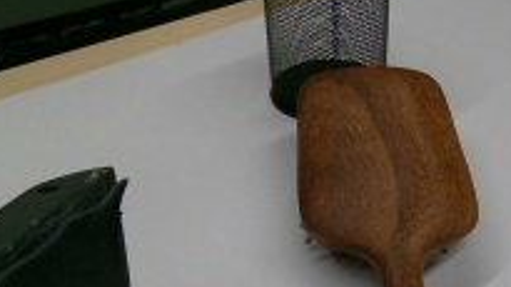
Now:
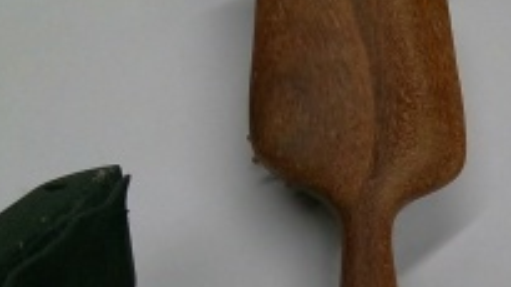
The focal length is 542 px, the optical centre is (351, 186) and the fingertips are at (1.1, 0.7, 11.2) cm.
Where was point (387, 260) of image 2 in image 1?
out of view
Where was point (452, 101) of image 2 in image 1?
[460, 171]
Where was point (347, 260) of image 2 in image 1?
out of view
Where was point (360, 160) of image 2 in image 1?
[387, 220]
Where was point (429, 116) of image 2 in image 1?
[442, 183]
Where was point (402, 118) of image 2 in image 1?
[419, 186]
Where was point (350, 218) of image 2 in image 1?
[385, 264]
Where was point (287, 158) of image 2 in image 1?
[330, 227]
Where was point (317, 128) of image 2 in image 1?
[352, 201]
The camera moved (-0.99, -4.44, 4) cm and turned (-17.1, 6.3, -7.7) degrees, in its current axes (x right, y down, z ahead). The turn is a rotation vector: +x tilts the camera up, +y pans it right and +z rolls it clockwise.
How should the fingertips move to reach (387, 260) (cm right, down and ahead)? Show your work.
Same point in image 1: out of view, so can't triangulate
Estimated depth ~ 17.3 cm
Right of the camera = (x - centre x) * depth / focal length = (387 - 351) * 17.3 / 542 = 1.1 cm
Down from the camera = (y - centre y) * depth / focal length = (260 - 186) * 17.3 / 542 = 2.4 cm
From the fingertips = (right, down, depth) - fingertips = (1.1, 2.4, 17.3) - (1.1, 0.7, 11.2) = (0.0, 1.7, 6.1) cm
Would closing now pinch that exact spot? no
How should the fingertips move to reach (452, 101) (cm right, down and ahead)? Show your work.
Same point in image 1: (460, 171)
Lens distortion: small
With the camera's turn undone = (460, 171) rotated by (17.1, -6.3, 7.7) degrees = (415, 16)
Parallax in y = 16 - 101 = -85 px
Pixels from centre = 16 - 186 = -170 px
Depth = (focal length * move down - pixels from centre * move ahead) / parallax = (542 * (-4.44) - (-170) * 4) / (-85) = (-2406.48 - (-680)) / (-85) = -1726.48 / (-85) = 20.3 cm
Right of the camera = (x - centre x) * depth / focal length = (452 - 351) * 20.3 / 542 = 3.8 cm
Down from the camera = (y - centre y) * depth / focal length = (101 - 186) * 20.3 / 542 = -3.2 cm
From the fingertips = (right, down, depth) - fingertips = (3.8, -3.2, 20.3) - (1.1, 0.7, 11.2) = (2.7, -3.9, 9.1) cm
Would closing now pinch that exact spot? no
